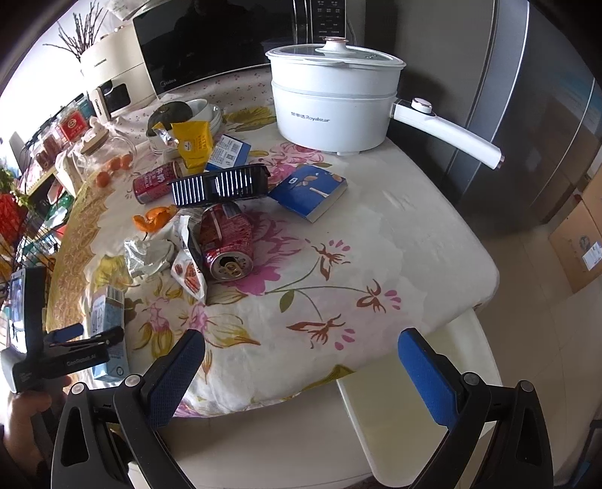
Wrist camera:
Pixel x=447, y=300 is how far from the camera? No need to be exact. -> approximately 0.23 metres
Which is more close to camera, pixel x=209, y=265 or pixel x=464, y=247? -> pixel x=209, y=265
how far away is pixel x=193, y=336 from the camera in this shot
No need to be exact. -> approximately 0.10 metres
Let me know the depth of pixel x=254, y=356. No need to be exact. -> approximately 0.21 metres
